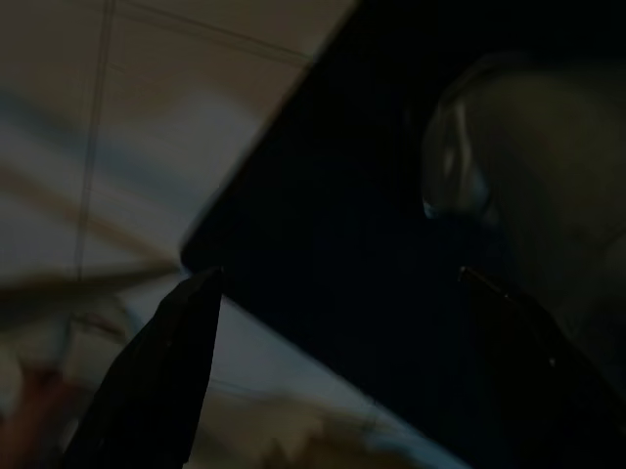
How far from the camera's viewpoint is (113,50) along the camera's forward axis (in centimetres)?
60.9

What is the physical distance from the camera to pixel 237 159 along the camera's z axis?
60.8 cm

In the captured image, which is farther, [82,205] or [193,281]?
[82,205]

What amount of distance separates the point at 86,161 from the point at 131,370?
0.703m

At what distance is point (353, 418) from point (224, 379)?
0.267 metres

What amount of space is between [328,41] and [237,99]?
0.523 ft

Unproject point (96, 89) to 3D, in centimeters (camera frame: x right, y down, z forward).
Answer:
(-35.5, -24.1, 62.5)

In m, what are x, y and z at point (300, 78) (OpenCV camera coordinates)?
(-0.023, -0.238, 0.583)

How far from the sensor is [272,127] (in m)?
0.597

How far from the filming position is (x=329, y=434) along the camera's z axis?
0.796m

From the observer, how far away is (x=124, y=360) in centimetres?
7.4

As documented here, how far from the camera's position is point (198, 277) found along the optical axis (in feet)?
0.336

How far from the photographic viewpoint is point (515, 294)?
0.089 m

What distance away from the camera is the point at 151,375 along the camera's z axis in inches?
2.71
